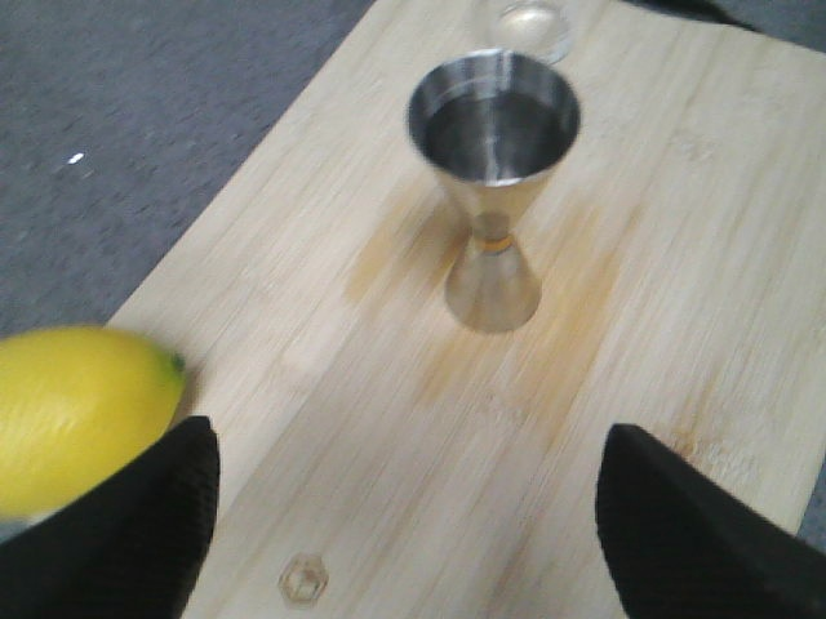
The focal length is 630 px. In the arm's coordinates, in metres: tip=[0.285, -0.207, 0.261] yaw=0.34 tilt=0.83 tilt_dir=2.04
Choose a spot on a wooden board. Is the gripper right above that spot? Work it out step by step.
Wooden board: pixel (417, 450)
Going straight down, the gripper lands at: (447, 532)
Gap right in the picture ≈ -0.012 m
Gap up in the picture ≈ 0.029 m
Picture right, in the arm's axes = (cos(yaw), sin(yaw)) = (cos(0.34), sin(0.34)) = (0.943, 0.333)
Picture up, in the arm's axes = (-sin(yaw), cos(yaw)) = (-0.333, 0.943)
Move = gap right · picture right + gap up · picture up = -0.012 · (0.943, 0.333) + 0.029 · (-0.333, 0.943) = (-0.021, 0.023) m
Goal = tip + move = (0.285, -0.207) + (-0.021, 0.023) = (0.264, -0.184) m
Length of the move = √((-0.021)² + 0.023²) = 0.031 m
Lined up (within 0.02 m)? 0.031 ≥ 0.02, so no
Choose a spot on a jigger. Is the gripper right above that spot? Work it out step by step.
Jigger: pixel (492, 115)
Going straight down, the gripper lands at: (447, 532)
Gap right in the picture ≈ 0.018 m
Gap up in the picture ≈ 0.109 m
Picture right, in the arm's axes = (cos(yaw), sin(yaw)) = (cos(0.34), sin(0.34)) = (0.943, 0.333)
Picture up, in the arm's axes = (-sin(yaw), cos(yaw)) = (-0.333, 0.943)
Move = gap right · picture right + gap up · picture up = 0.018 · (0.943, 0.333) + 0.109 · (-0.333, 0.943) = (-0.019, 0.109) m
Goal = tip + move = (0.285, -0.207) + (-0.019, 0.109) = (0.266, -0.098) m
Length of the move = √((-0.019)² + 0.109²) = 0.111 m
Lined up (within 0.02 m)? 0.111 ≥ 0.02, so no
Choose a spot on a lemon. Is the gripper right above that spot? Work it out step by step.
Lemon: pixel (90, 393)
Going straight down, the gripper lands at: (447, 532)
Gap right in the picture ≈ -0.114 m
Gap up in the picture ≈ 0.036 m
Picture right, in the arm's axes = (cos(yaw), sin(yaw)) = (cos(0.34), sin(0.34)) = (0.943, 0.333)
Picture up, in the arm's axes = (-sin(yaw), cos(yaw)) = (-0.333, 0.943)
Move = gap right · picture right + gap up · picture up = -0.114 · (0.943, 0.333) + 0.036 · (-0.333, 0.943) = (-0.119, -0.004) m
Goal = tip + move = (0.285, -0.207) + (-0.119, -0.004) = (0.166, -0.211) m
Length of the move = √((-0.119)² + (-0.004)²) = 0.119 m
Lined up (within 0.02 m)? 0.119 ≥ 0.02, so no
